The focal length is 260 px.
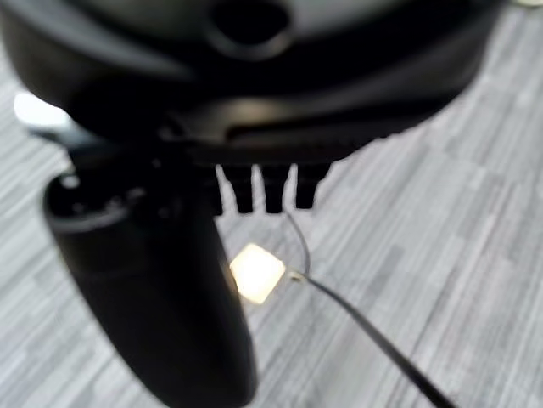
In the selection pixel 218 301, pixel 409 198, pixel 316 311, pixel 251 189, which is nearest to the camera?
pixel 218 301

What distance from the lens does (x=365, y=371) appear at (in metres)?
0.503

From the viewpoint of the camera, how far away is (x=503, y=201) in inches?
27.22

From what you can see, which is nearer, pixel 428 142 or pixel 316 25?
pixel 316 25

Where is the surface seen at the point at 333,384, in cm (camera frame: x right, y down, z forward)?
(12.2, 33.2, 49.4)

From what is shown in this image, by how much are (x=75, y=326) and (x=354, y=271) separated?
685mm

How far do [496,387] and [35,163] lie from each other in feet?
4.669

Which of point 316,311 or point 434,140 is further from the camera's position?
point 434,140

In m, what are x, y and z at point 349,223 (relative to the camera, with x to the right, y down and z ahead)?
(0.215, 0.028, 0.691)

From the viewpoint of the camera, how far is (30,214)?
784mm

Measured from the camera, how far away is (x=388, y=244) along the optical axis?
0.658 meters

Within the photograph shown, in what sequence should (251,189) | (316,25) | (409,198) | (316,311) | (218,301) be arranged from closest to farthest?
(316,25)
(218,301)
(251,189)
(316,311)
(409,198)

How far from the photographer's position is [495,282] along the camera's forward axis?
23.56 inches

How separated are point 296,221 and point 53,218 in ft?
2.133

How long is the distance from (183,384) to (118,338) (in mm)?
30

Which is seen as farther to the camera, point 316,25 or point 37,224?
point 37,224

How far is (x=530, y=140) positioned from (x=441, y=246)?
0.485 meters

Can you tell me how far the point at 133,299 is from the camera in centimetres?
7.1

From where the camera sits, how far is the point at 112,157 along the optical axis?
62 mm

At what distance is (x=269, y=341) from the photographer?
0.538 m

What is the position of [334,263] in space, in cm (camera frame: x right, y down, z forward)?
(16.1, 12.7, 64.3)

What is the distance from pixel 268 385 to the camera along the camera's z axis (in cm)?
50.0

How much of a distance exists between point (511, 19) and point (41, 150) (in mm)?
1893
